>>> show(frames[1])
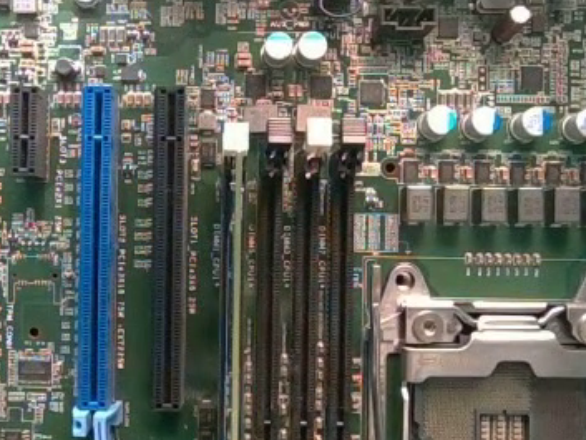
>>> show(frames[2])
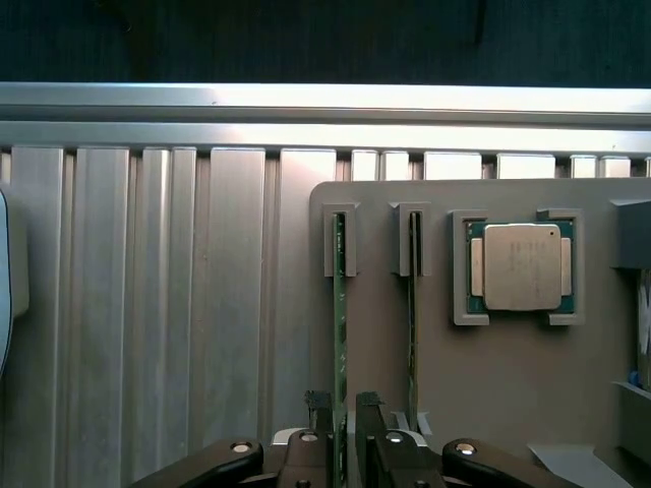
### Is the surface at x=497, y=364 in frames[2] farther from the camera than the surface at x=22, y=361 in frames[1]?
Yes

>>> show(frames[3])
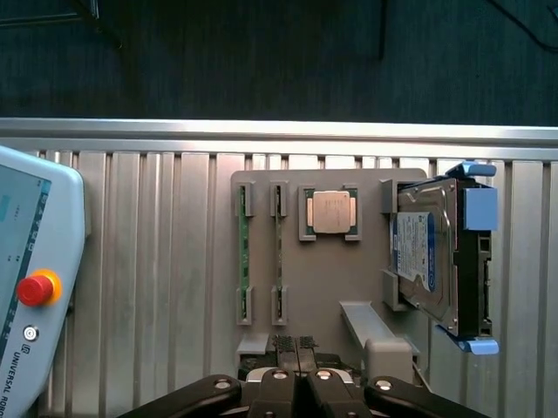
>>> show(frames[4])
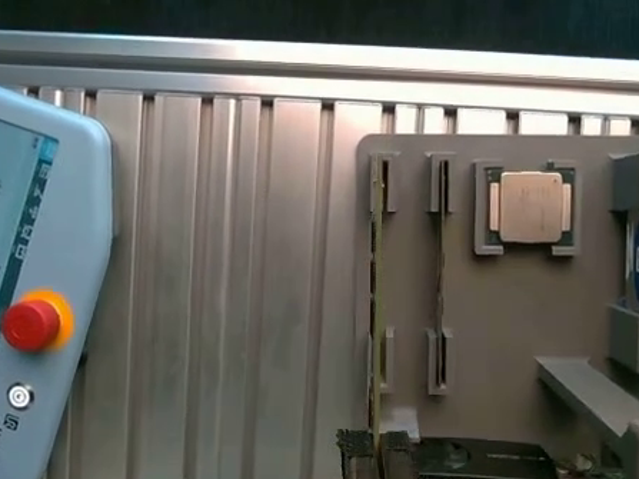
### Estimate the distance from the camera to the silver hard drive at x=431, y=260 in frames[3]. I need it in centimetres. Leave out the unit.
25.2

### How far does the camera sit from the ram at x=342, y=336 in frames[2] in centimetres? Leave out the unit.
20.2

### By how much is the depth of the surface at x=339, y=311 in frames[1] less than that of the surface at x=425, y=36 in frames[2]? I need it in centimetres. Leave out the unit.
87.0

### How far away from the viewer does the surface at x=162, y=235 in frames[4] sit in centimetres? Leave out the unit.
38.0

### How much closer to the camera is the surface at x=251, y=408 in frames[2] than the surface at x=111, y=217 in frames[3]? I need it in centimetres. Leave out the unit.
16.2

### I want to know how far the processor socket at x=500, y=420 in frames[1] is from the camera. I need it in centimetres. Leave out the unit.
19.3

